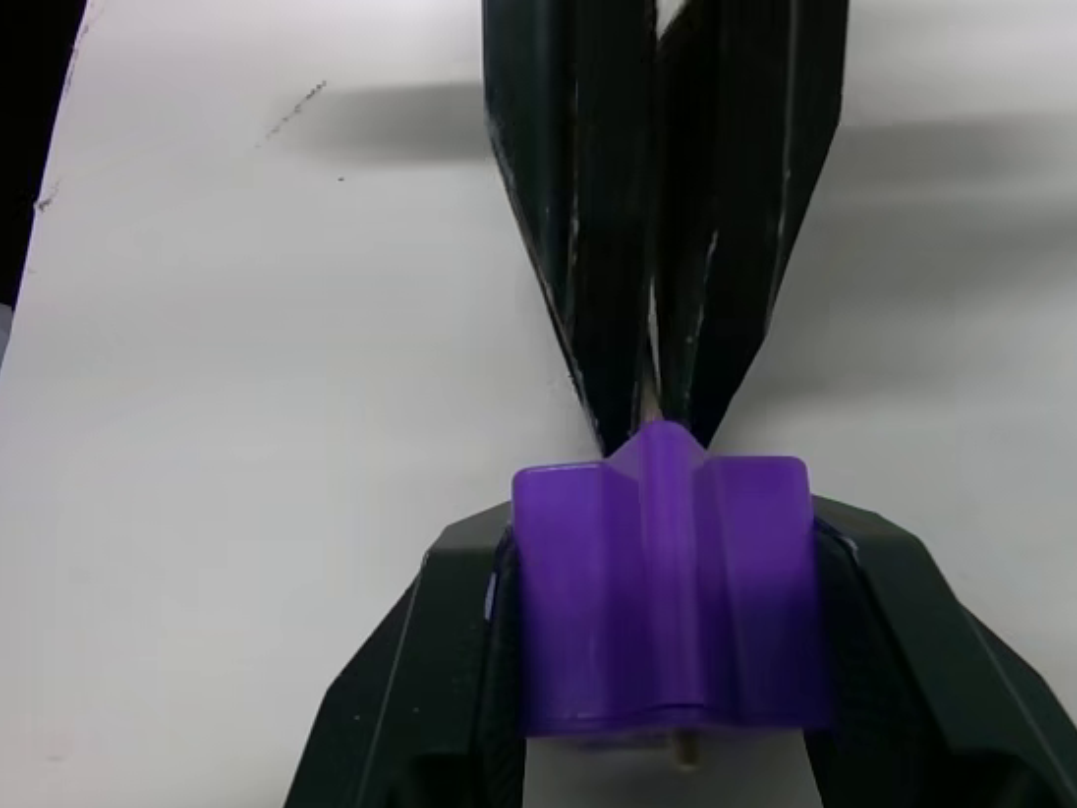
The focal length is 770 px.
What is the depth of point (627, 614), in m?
0.076
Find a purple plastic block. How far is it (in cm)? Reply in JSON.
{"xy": [667, 551], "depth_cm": 7.6}
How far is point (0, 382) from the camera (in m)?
0.121
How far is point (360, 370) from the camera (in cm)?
11.7
